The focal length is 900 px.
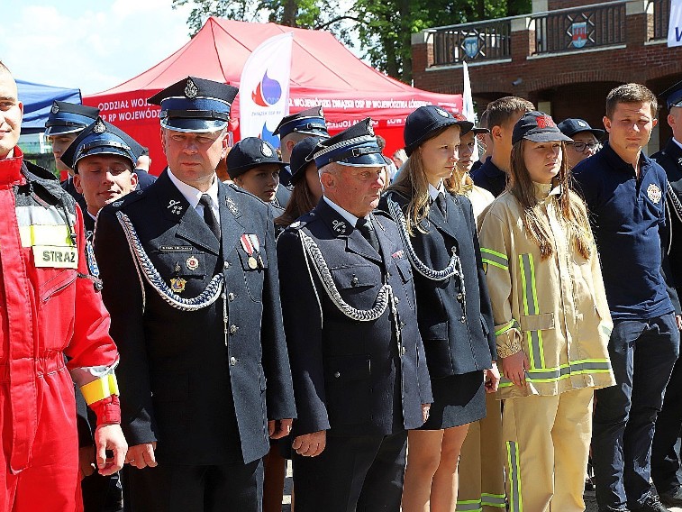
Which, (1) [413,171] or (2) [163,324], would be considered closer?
(2) [163,324]

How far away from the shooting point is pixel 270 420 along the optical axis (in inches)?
134

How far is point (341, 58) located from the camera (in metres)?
14.8

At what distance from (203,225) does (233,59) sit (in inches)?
392

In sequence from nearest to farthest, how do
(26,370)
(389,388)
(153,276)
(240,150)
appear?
(26,370), (153,276), (389,388), (240,150)

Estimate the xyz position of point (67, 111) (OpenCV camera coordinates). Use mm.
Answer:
(-1824, -963, 5988)

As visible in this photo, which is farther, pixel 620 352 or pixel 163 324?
pixel 620 352

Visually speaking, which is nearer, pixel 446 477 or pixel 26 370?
pixel 26 370

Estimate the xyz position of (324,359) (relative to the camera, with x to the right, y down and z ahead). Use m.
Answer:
(-0.07, 0.42, 3.64)

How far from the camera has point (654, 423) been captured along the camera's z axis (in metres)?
5.31

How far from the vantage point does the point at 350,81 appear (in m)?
13.8

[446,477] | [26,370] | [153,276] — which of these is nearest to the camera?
[26,370]

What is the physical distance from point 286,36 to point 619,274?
5772 millimetres

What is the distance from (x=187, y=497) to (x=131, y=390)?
44 cm

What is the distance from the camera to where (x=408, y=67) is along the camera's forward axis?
32475mm

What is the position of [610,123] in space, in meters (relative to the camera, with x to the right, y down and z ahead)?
(1.59, -0.79, 5.32)

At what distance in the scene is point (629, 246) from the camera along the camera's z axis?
5.05 meters

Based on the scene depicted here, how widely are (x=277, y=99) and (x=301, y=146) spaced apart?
4610mm

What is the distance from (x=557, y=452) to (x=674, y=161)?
2142mm

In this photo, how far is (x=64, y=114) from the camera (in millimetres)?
5941

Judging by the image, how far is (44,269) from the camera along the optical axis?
2752 millimetres

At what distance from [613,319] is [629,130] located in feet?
3.58

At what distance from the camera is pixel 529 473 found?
448cm
